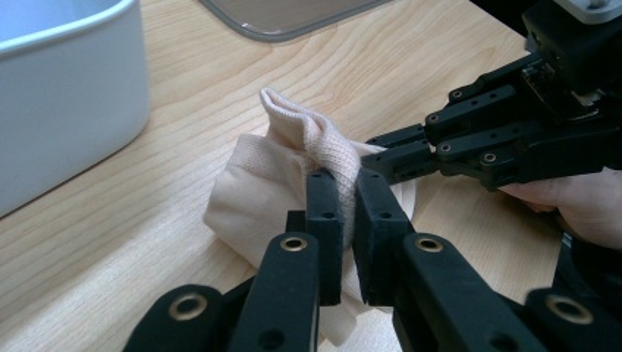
**I'm trying to tell which is farther from the camera, point 118,106 or point 348,184.**
point 118,106

**In this picture, how far from the camera is point 250,16 (centimeters)? Roughly is fine.**
26 cm

**Let me know the depth of point 266,118. Measure in centimeters. Roughly is fine.**
21 cm

